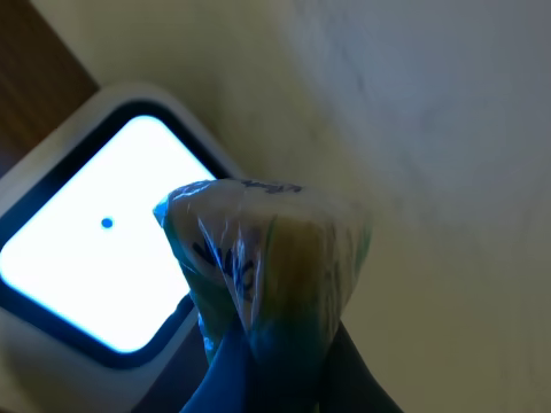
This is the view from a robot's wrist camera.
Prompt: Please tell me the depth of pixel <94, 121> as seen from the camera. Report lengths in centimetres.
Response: The depth is 11.9 centimetres.

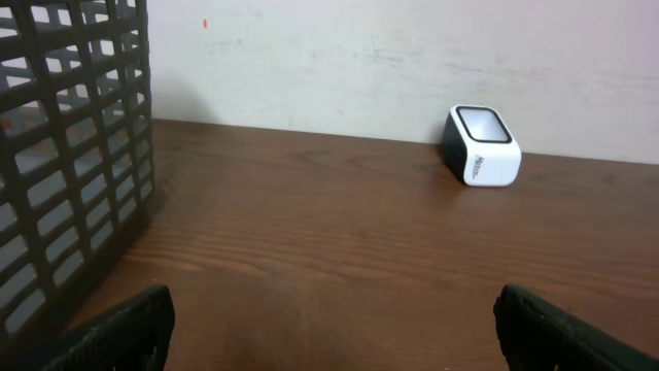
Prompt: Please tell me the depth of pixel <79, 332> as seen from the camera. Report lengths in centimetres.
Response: The depth is 6.8 centimetres.

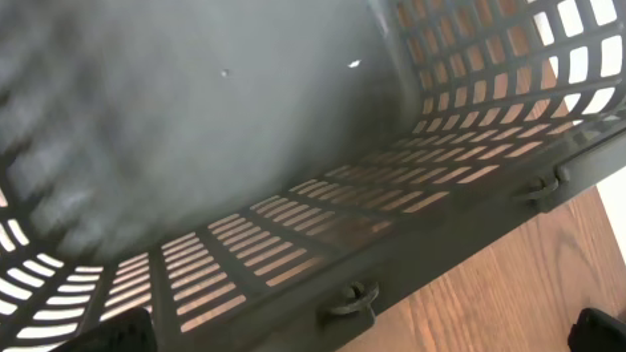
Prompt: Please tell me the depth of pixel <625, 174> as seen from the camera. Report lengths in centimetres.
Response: The depth is 52.0 centimetres.

